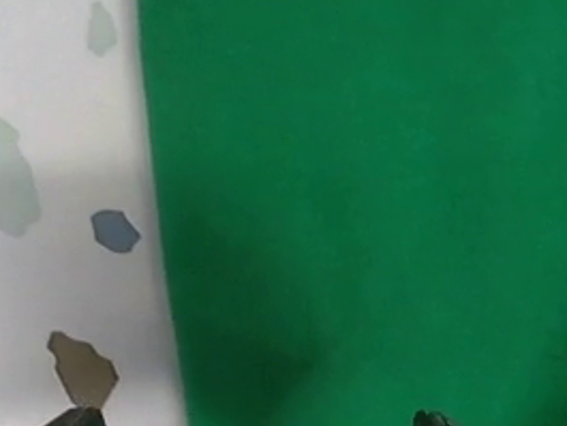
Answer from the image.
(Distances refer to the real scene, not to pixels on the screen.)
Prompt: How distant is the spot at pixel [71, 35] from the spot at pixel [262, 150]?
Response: It's about 0.039 m.

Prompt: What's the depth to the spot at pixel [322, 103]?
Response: The depth is 0.158 m.

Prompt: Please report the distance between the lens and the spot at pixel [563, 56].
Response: Its depth is about 0.166 m.

